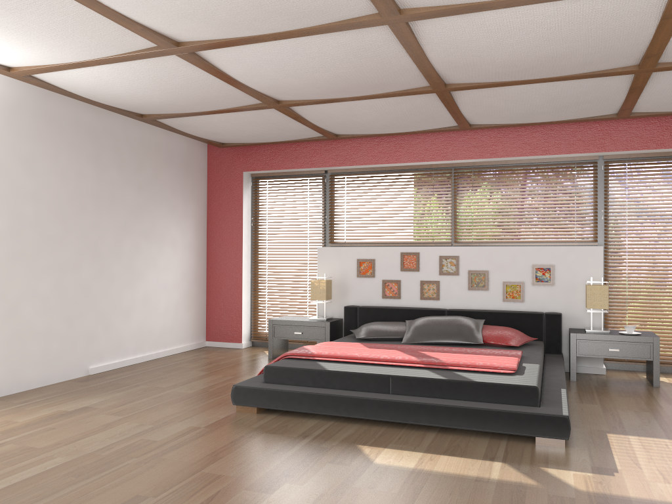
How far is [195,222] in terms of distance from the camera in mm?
6884

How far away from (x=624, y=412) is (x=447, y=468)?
1.84 meters

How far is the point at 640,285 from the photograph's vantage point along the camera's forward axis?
18.3 feet

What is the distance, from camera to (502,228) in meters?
6.05

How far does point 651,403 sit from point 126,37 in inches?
174

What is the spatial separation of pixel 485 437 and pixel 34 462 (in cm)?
251

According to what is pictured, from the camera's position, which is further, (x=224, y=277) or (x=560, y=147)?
(x=224, y=277)

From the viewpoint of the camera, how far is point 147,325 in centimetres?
606

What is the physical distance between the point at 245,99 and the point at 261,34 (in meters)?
1.44

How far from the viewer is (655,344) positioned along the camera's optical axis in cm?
491

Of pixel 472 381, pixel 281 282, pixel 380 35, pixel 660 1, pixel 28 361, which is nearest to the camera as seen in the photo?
pixel 660 1

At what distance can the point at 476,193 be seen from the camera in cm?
621

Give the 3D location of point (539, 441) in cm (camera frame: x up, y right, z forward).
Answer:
(-109, 117, 336)

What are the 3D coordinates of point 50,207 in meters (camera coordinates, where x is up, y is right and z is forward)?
(0.37, -2.40, 4.90)

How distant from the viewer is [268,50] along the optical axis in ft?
11.8

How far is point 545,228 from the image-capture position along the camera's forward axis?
5.97 metres

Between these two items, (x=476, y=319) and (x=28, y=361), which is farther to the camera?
(x=476, y=319)

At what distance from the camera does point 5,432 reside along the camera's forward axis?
11.7ft

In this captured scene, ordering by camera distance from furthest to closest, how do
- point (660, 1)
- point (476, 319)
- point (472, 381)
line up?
point (476, 319) > point (472, 381) > point (660, 1)

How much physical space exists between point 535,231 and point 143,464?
4.41m

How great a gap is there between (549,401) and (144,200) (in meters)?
4.34

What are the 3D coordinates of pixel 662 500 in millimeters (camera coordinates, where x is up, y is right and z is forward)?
(-1105, 1453, 2589)

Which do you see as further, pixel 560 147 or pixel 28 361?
pixel 560 147
